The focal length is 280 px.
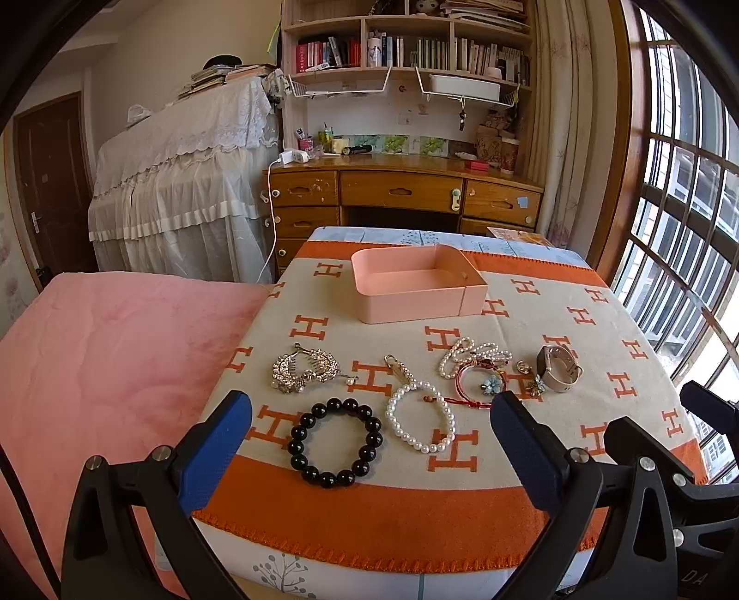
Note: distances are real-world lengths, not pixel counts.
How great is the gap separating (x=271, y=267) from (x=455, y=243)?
3.474ft

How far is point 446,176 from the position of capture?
96.9 centimetres

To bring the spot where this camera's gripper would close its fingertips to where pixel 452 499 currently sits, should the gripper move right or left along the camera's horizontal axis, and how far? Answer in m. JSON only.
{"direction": "right", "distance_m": 0.071}

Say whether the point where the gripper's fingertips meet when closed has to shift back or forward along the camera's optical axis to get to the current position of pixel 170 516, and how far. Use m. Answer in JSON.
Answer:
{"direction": "back", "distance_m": 0.090}

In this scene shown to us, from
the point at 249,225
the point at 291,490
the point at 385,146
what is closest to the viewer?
the point at 291,490

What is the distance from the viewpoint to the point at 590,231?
795 millimetres

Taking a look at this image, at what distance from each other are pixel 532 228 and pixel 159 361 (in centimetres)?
133.7

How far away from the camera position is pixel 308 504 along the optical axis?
0.635 feet

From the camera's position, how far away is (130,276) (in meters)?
0.752

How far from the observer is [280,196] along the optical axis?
1.113 metres

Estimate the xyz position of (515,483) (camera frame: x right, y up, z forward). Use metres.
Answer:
(0.133, -0.153, 0.196)

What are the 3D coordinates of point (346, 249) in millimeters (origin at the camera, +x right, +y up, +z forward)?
(-42, 125, 544)

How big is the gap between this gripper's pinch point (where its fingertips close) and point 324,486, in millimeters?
133

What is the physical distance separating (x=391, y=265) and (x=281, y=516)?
390 mm

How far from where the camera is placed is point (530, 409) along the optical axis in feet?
0.847

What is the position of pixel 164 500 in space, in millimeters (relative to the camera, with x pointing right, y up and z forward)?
(-50, -46, 45)

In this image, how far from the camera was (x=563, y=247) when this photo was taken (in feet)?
3.210

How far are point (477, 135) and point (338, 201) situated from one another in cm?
84.6

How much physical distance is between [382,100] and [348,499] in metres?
1.659

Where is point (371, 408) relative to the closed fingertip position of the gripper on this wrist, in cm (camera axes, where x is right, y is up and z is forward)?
(0.4, -6.0, 14.2)

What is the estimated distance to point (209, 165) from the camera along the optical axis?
1007mm

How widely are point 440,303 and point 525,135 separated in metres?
1.232

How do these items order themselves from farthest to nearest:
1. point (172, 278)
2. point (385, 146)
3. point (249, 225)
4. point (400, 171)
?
point (385, 146), point (249, 225), point (400, 171), point (172, 278)

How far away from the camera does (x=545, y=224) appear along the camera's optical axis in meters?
0.971

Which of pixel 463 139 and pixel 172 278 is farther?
pixel 463 139

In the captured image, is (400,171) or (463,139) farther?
(463,139)
